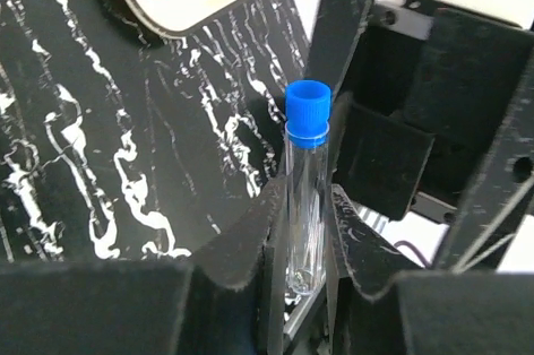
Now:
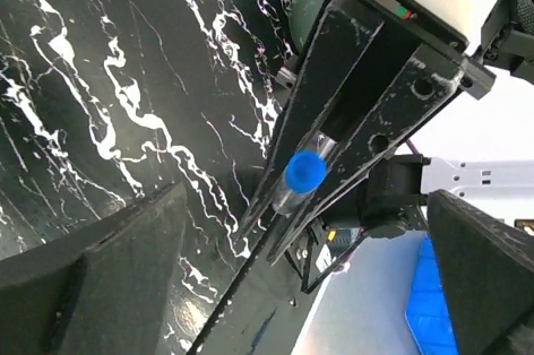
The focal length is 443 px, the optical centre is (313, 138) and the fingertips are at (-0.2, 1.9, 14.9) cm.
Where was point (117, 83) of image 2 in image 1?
[125, 176]
